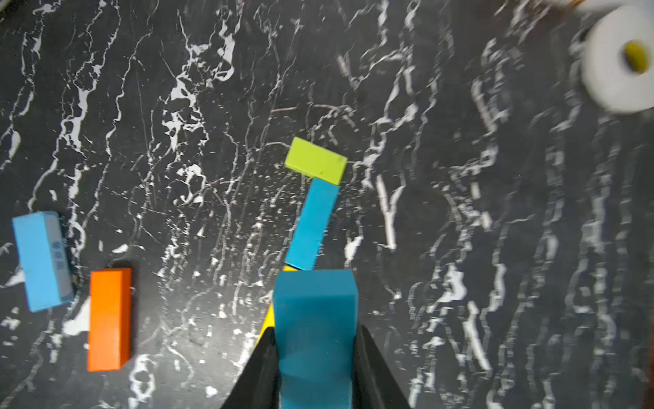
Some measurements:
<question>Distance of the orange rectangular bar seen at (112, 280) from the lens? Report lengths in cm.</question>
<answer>22 centimetres</answer>
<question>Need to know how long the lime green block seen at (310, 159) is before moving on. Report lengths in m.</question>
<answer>0.06 metres</answer>
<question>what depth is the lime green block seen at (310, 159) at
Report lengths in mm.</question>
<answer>243 millimetres</answer>
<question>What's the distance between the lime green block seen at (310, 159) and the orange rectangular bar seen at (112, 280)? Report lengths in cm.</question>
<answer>22 centimetres</answer>
